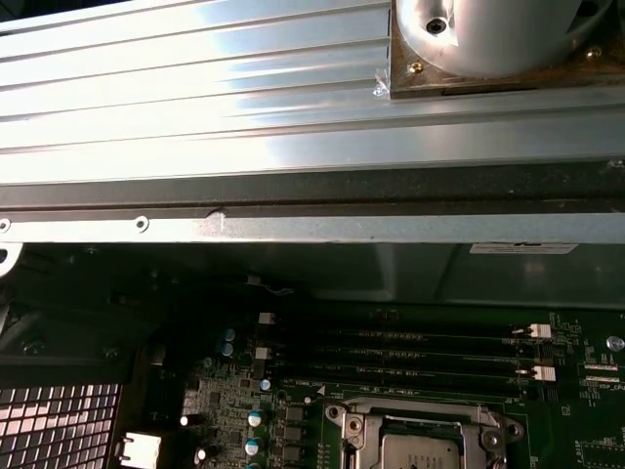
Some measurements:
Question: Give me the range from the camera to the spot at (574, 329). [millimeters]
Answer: 179 mm, roughly.

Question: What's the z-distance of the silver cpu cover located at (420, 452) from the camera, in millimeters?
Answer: 175 mm, roughly.

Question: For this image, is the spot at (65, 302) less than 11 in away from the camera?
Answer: Yes

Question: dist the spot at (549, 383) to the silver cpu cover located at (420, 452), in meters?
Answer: I'd say 0.067 m.

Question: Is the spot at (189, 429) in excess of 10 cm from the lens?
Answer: Yes

